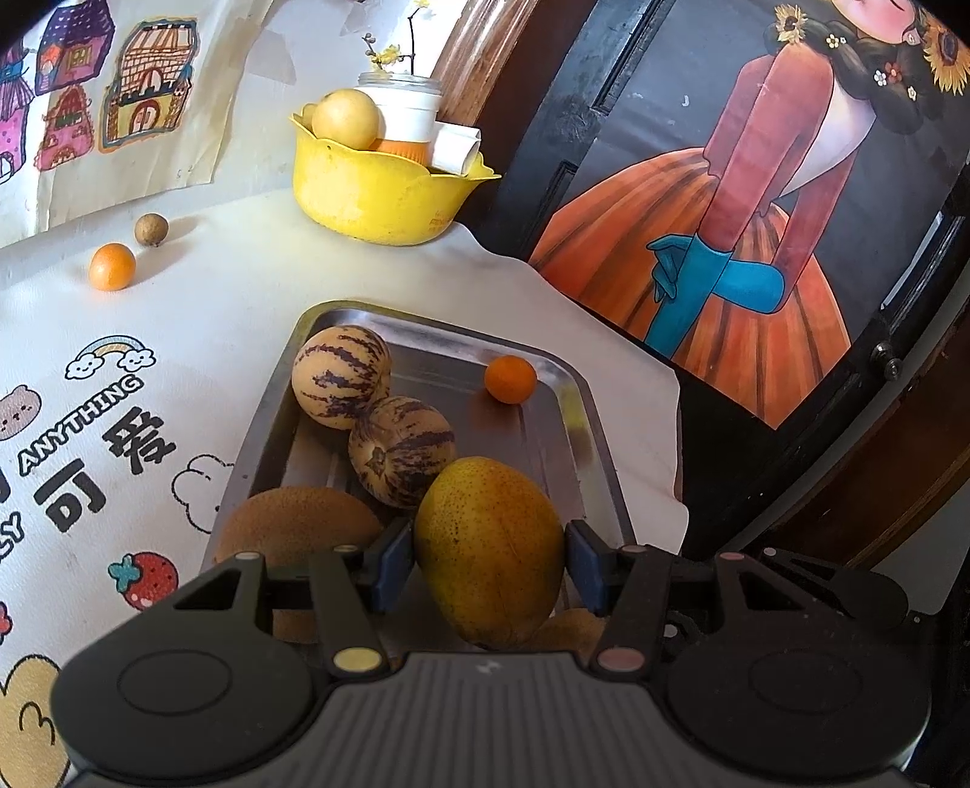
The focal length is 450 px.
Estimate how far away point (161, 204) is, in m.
0.276
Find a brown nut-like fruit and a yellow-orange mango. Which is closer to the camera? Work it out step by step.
Brown nut-like fruit: pixel (150, 229), depth ≈ 24.6 cm
Yellow-orange mango: pixel (490, 546), depth ≈ 12.5 cm
Comparison: 12.5 < 24.6
Answer: yellow-orange mango
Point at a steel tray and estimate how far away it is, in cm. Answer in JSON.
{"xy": [582, 419], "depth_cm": 29.7}
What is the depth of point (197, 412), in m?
0.193
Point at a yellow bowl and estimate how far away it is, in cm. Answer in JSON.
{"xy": [376, 188], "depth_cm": 32.4}
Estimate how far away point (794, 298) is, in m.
0.627
